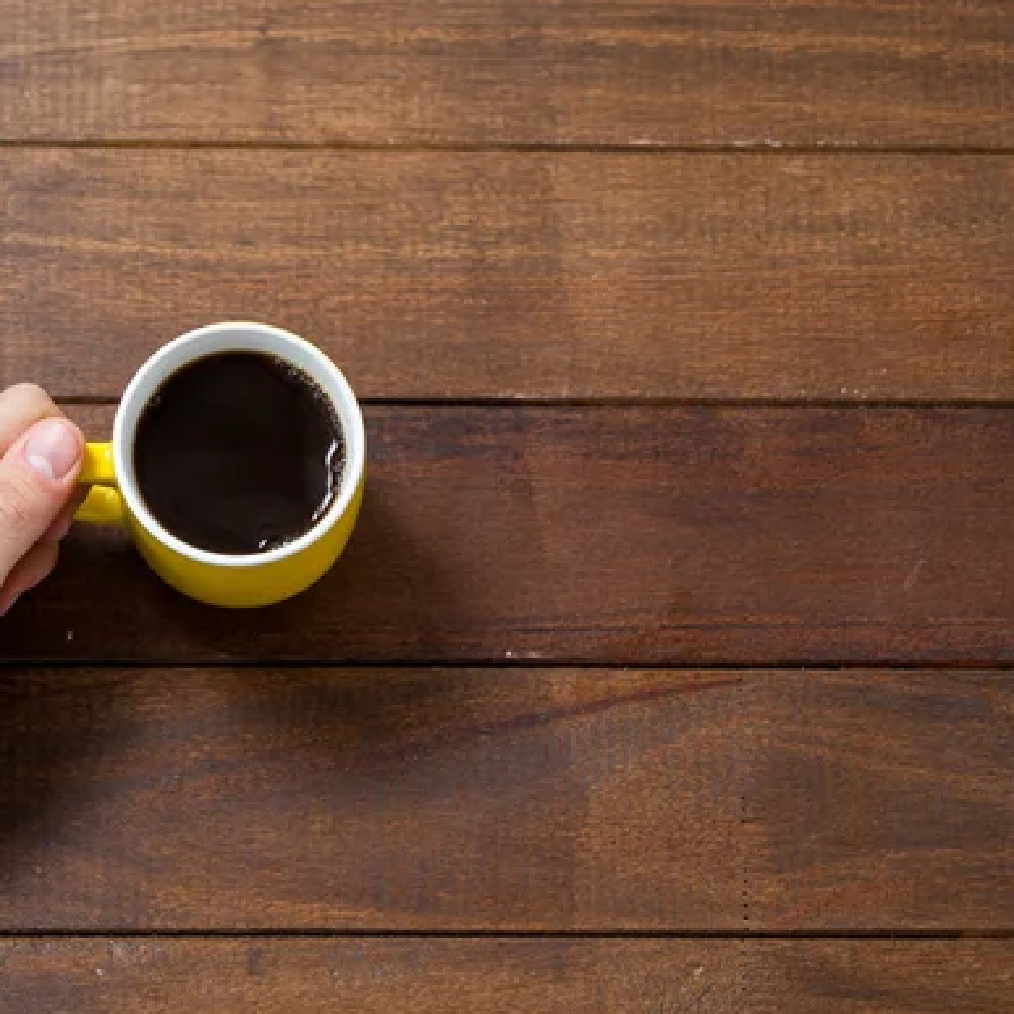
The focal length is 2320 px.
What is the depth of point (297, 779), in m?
0.838
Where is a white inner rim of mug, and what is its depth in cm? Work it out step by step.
Position in the image: (221, 344)
Endpoints: (116, 441), (357, 412)
Apparent size = sqrt((357 - 116)^2 + (441 - 412)^2) = 243 px
Real size ≈ 8.3 cm
Depth = focal length * real size / apparent size = 2320 * 8.3 / 243 = 79.2 cm
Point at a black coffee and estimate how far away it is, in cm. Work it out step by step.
Position in the image: (239, 454)
Endpoints: (132, 449), (341, 457)
Apparent size = sqrt((341 - 132)^2 + (457 - 449)^2) = 209 px
Real size ≈ 7.2 cm
Depth = focal length * real size / apparent size = 2320 * 7.2 / 209 = 79.9 cm
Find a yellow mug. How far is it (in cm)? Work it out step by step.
Position in the image: (192, 559)
Endpoints: (213, 603), (242, 323)
Apparent size = sqrt((242 - 213)^2 + (603 - 323)^2) = 281 px
Real size ≈ 9.6 cm
Depth = focal length * real size / apparent size = 2320 * 9.6 / 281 = 79.3 cm
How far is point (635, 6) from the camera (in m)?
0.902
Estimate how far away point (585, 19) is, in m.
0.900
